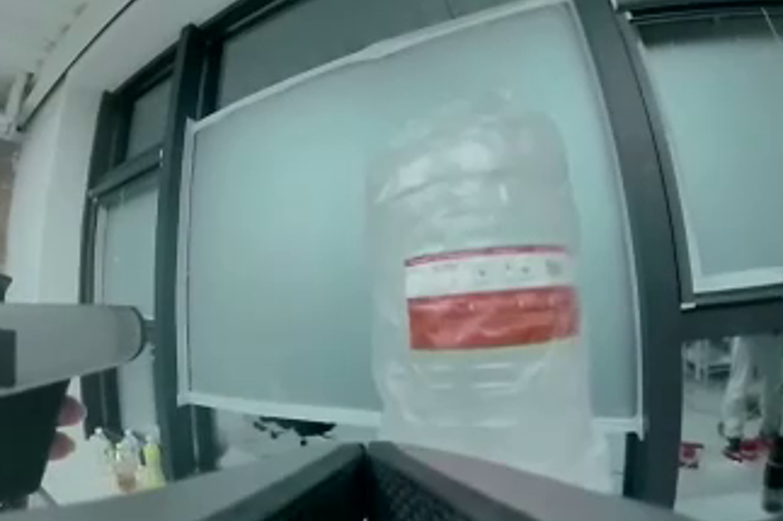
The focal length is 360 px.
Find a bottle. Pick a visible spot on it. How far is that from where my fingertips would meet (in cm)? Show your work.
Where the fingertips would meet: at (336, 436), depth ≈ 10.7 cm
Bottle: at (473, 216), depth ≈ 35.0 cm
Ahead = object depth - fingertip depth = 35.0 - 10.7 = 24.3 cm
Right of the fingertips ≈ 12.0 cm
Down from the fingertips ≈ -10.0 cm
Total distance = sqrt(ahead^2 + right^2 + down^2) = sqrt(24.3^2 + 12.0^2 + (-10.0)^2) = 28.9 cm
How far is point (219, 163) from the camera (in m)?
1.456
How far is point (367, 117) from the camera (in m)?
1.137
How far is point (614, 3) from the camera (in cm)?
71.5
